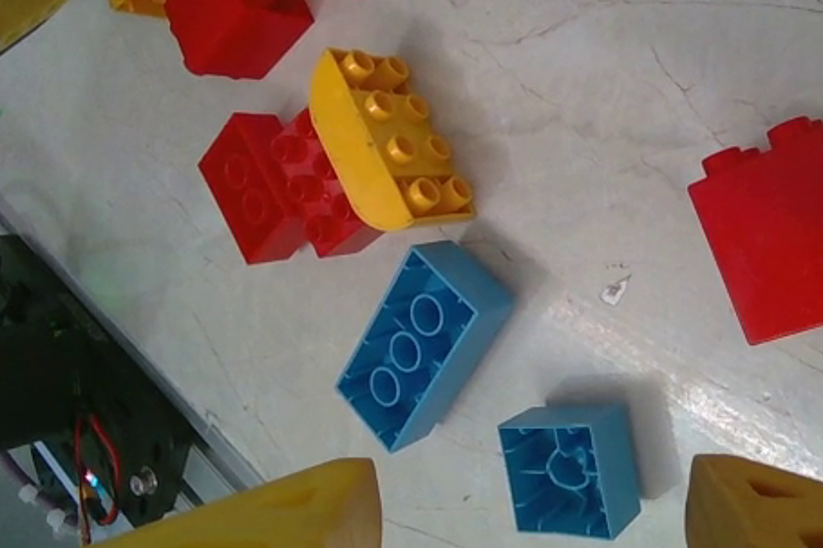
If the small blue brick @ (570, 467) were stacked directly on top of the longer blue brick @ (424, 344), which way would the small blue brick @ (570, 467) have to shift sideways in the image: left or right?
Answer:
Left.
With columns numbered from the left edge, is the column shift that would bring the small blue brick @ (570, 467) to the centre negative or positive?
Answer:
Negative.
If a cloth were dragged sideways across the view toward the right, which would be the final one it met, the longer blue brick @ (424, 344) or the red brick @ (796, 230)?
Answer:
The red brick.
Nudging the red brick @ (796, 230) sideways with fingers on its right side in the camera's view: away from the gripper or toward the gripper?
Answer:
Toward the gripper.
